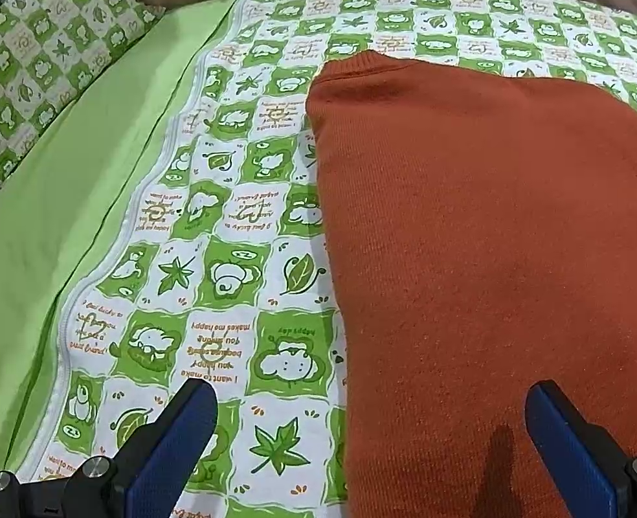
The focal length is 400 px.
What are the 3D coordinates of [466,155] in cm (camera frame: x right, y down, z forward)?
(7.9, -5.7, 20.2)

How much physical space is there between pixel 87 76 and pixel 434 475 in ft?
1.779

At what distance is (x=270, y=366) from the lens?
18.8cm

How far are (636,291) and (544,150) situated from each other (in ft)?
0.328

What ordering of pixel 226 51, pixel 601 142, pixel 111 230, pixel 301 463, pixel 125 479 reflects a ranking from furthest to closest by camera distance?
pixel 226 51 → pixel 111 230 → pixel 601 142 → pixel 301 463 → pixel 125 479

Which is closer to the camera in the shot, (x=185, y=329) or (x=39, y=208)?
(x=185, y=329)

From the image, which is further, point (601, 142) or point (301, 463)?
point (601, 142)

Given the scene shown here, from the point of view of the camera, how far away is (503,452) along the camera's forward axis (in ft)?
0.382

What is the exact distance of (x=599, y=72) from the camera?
0.902 ft

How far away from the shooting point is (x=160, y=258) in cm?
24.1

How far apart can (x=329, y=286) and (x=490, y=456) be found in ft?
0.390

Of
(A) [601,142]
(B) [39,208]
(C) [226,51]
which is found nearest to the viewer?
(A) [601,142]

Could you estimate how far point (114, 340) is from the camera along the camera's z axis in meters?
0.204

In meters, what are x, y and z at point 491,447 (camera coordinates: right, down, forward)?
(0.058, 0.066, 0.118)

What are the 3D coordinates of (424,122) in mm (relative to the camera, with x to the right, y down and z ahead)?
(63, -83, 226)

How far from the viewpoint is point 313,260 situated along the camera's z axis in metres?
0.220

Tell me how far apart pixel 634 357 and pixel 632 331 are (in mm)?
12

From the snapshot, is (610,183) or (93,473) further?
(610,183)

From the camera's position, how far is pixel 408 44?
325 millimetres

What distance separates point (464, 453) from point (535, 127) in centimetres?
19.6

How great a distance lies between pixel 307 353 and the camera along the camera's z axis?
0.189m

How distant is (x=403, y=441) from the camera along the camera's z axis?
12.8 centimetres
